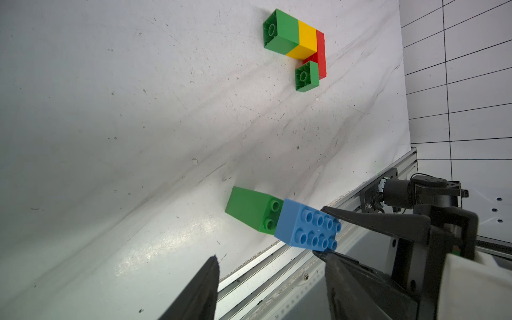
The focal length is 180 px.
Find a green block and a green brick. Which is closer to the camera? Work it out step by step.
Green block: at (281, 24), depth ≈ 23.0 cm
Green brick: at (306, 72), depth ≈ 27.3 cm
Comparison: 23.0 < 27.3
Closer: green block
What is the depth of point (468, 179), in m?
0.54
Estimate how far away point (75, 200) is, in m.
0.14
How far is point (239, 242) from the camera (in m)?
0.23
